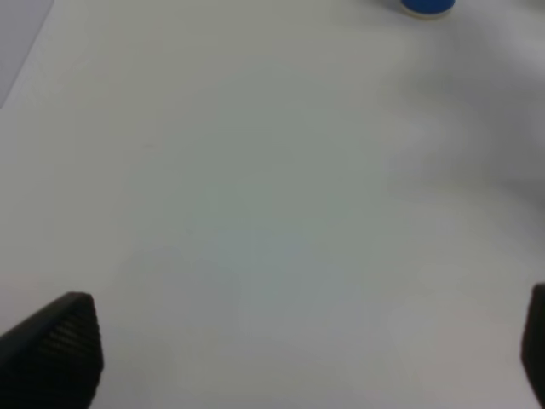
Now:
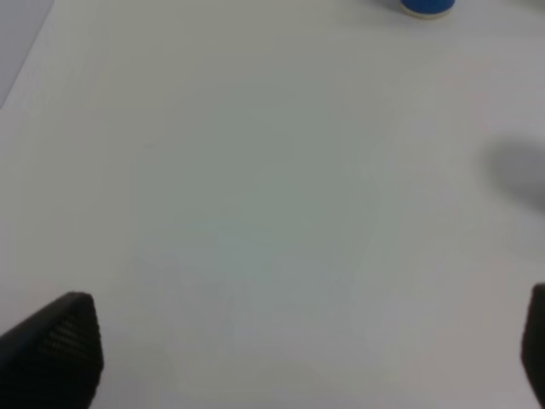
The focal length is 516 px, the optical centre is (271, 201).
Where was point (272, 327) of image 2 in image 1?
[272, 324]
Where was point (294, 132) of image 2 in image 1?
[294, 130]
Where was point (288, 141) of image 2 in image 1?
[288, 140]
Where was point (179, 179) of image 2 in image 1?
[179, 177]
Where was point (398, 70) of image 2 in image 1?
[399, 69]
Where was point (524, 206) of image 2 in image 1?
[525, 204]
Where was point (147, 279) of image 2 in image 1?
[148, 276]
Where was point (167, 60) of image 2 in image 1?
[168, 59]
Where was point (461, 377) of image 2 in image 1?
[462, 374]
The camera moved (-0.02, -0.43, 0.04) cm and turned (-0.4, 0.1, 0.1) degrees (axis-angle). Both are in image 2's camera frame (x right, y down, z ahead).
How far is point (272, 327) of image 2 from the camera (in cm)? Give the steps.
In image 1: (272, 324)
Lens distortion: small
Without the rotation = (272, 324) rotated by (0.4, -0.1, -0.1) degrees = (271, 320)
Parallax in y = 320 - 327 = -7 px, too small to triangulate
Depth ~ 35.7 cm
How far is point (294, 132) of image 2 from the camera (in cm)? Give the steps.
In image 1: (294, 130)
Lens distortion: small
Without the rotation = (294, 130) rotated by (0.4, -0.1, -0.1) degrees = (293, 126)
Parallax in y = 126 - 132 = -6 px, too small to triangulate
Depth ~ 45.0 cm
